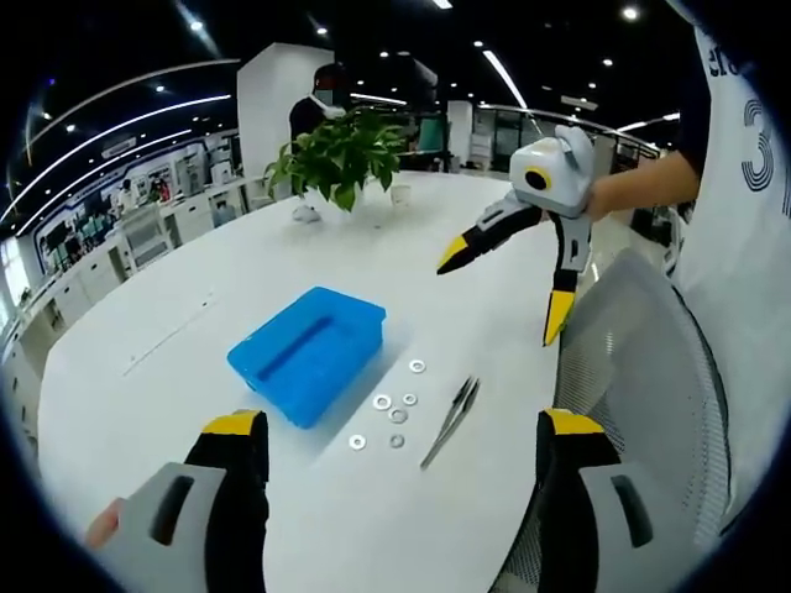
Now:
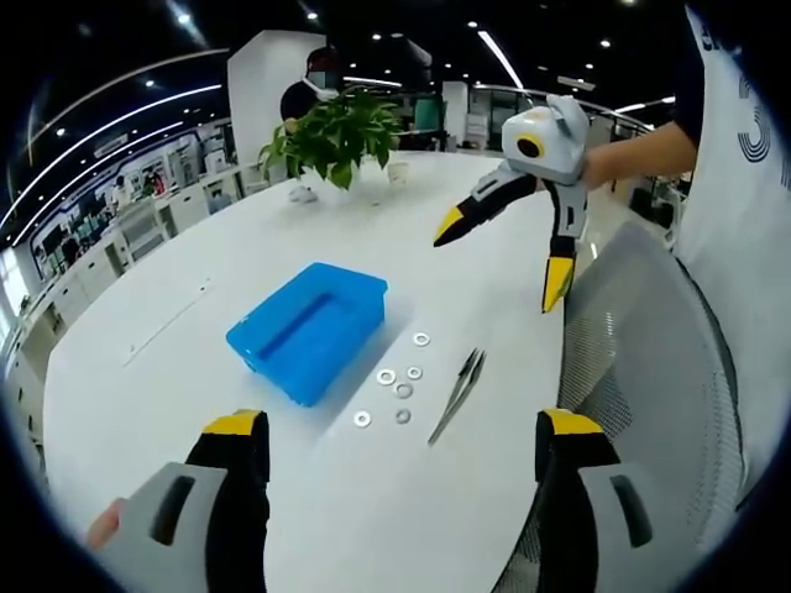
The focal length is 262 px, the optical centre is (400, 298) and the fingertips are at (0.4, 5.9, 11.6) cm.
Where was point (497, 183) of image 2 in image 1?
[503, 213]
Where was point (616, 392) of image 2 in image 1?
[608, 421]
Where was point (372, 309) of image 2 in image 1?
[370, 335]
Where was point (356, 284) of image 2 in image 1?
[356, 310]
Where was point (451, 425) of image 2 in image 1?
[444, 450]
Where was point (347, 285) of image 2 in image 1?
[347, 311]
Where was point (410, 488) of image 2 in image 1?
[403, 508]
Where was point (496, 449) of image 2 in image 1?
[486, 473]
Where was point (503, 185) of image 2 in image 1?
[509, 216]
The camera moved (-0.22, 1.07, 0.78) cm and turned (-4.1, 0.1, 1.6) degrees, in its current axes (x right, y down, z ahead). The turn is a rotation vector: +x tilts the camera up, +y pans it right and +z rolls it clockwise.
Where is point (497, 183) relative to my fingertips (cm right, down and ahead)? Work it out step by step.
Match in image 1: (503, 213)
Lens distortion: too large to triangulate
Estimated depth ≈ 24.5 cm
Right of the camera ≈ 10.2 cm
Down from the camera ≈ -12.2 cm
From the fingertips = (right, down, depth) − fingertips = (10.2, -12.2, 24.5) − (0.4, 5.9, 11.6) = (9.8, -18.1, 12.9) cm
Would the fingertips close on that exact spot? no
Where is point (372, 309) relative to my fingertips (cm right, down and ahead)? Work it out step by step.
Match in image 1: (370, 335)
Lens distortion: small
Without the rotation = (370, 335) rotated by (4.1, -0.1, -1.6) degrees = (371, 317)
Parallax in y = 317 − 309 = 8 px, too small to triangulate
Estimated depth ≈ 29.4 cm
Right of the camera = (x − centre x) × depth / focal length = (372 − 400) × 29.4 / 262 = -3.1 cm
Down from the camera = (y − centre y) × depth / focal length = (309 − 298) × 29.4 / 262 = 1.2 cm
From the fingertips = (right, down, depth) − fingertips = (-3.1, 1.2, 29.4) − (0.4, 5.9, 11.6) = (-3.5, -4.7, 17.8) cm
Would the fingertips close on that exact spot? no
